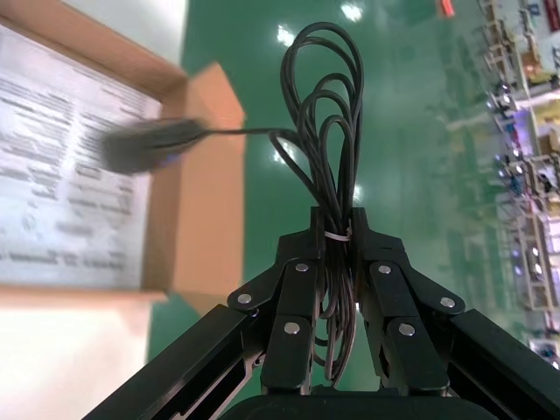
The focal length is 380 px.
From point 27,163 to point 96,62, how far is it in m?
0.109

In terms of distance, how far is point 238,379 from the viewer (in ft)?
0.312

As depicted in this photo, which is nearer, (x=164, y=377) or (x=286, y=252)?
(x=164, y=377)

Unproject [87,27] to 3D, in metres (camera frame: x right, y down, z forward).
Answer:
(-0.149, -0.142, 0.313)

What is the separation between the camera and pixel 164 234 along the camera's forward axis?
13.66 inches

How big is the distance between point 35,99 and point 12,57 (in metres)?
0.034

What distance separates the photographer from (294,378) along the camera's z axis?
75mm

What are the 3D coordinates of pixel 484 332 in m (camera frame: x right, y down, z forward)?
(0.047, 0.029, 0.084)

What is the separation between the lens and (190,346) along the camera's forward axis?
0.278 feet

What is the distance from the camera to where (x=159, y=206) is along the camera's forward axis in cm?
35.6

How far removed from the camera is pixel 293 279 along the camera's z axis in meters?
0.107

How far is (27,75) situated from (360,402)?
351mm

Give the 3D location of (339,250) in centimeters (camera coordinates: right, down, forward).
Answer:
(2.3, 1.5, 14.2)

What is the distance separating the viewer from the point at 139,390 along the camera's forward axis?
7.4 centimetres

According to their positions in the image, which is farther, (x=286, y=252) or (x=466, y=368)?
(x=286, y=252)

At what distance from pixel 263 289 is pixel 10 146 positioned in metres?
0.277

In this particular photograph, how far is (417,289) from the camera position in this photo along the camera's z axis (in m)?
0.101

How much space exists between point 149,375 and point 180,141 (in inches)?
12.26

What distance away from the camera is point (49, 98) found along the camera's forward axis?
1.046ft

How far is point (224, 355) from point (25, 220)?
26.3 cm
